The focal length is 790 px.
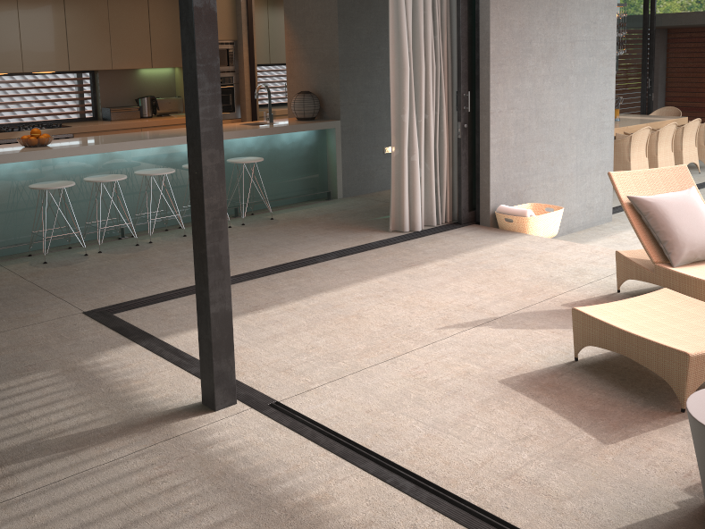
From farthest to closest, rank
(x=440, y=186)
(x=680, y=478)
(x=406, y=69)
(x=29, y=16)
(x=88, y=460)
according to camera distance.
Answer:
(x=29, y=16), (x=440, y=186), (x=406, y=69), (x=88, y=460), (x=680, y=478)

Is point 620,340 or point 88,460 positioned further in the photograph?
point 620,340

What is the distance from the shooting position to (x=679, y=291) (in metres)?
4.95

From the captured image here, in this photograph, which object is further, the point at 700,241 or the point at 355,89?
the point at 355,89

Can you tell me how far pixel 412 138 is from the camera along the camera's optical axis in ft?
23.5

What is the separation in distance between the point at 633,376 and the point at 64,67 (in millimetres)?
7332

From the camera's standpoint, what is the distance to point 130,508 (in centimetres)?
309

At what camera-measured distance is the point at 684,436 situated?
3.53m

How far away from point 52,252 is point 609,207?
5.91 m

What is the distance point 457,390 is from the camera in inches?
160

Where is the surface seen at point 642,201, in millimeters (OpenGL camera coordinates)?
(1938, 420, -5247)

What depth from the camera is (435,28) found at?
713cm

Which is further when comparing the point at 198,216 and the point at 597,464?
the point at 198,216

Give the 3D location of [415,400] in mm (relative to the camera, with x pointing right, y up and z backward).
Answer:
(305, -658, -3950)

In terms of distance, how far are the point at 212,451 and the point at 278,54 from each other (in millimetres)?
8264

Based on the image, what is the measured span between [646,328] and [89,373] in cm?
291

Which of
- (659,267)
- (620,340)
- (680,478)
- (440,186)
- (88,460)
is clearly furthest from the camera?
(440,186)

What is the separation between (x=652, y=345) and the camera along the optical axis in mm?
3828

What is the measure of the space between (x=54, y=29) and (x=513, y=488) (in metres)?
7.74

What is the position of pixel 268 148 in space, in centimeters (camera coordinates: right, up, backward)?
(-91, 125, -849)

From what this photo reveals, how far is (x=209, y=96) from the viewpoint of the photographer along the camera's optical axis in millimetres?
3493

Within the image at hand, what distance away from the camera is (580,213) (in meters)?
8.55

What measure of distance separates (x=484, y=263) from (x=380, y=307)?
1.36 m
